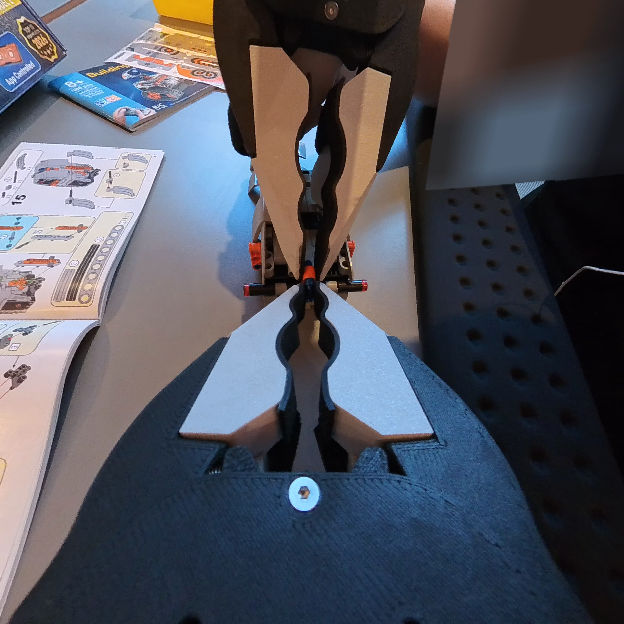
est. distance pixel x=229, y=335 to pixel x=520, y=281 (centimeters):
21.1
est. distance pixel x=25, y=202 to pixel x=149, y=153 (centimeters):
10.6
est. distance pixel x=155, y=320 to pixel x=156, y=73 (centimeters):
34.0
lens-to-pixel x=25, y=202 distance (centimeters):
21.0
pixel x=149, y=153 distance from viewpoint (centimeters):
25.2
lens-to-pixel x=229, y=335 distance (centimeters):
9.7
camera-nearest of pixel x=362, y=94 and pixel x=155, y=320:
pixel x=362, y=94
